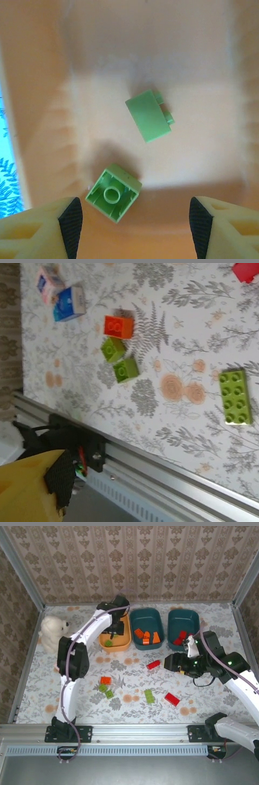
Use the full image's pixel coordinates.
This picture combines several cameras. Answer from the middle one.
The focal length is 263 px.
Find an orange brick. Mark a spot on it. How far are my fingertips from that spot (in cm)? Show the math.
Where the fingertips would meet: pixel (171, 460), depth ~ 9.3 cm
Orange brick: pixel (118, 327), depth ~ 41.4 cm
Ahead = object depth - fingertip depth = 41.4 - 9.3 = 32.1 cm
Right of the fingertips ~ -8.0 cm
Down from the fingertips ~ -8.9 cm
Distance = sqrt(ahead**2 + right**2 + down**2) = sqrt(32.1**2 + (-8.0)**2 + (-8.9)**2) = 34.3 cm
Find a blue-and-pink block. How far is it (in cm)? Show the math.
Location: (62, 300)
Edges: (64, 289), (72, 318)
Span in pixels = sqrt((72 - 64)**2 + (318 - 289)**2) = 30 px
Real span ~ 5.6 cm
Distance from the camera = focal length * real span / span in pixels = 263 * 5.6 / 30 = 49.1 cm
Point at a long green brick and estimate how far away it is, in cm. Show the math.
Location: (235, 396)
Edges: (231, 369), (239, 424)
Span in pixels = sqrt((239 - 231)**2 + (424 - 369)**2) = 56 px
Real span ~ 6.5 cm
Distance from the camera = focal length * real span / span in pixels = 263 * 6.5 / 56 = 30.5 cm
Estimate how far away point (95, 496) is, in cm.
52.8
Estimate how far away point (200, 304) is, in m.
0.339
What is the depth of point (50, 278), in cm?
52.9
